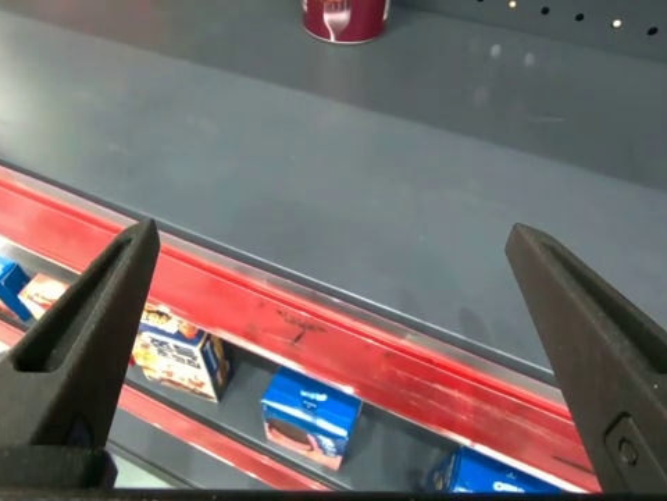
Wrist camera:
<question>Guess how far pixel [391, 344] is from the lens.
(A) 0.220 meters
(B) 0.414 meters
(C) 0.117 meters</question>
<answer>A</answer>
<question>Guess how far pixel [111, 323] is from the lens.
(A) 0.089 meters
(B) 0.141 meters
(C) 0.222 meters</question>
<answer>A</answer>
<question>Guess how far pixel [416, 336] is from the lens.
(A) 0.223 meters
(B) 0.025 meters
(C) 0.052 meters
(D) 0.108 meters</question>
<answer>A</answer>
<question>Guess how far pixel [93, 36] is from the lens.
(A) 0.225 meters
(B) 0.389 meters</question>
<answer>B</answer>
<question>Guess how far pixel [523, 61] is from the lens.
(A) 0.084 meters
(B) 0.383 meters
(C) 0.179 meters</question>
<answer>B</answer>
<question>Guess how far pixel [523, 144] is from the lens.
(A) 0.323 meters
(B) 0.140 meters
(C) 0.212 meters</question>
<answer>A</answer>
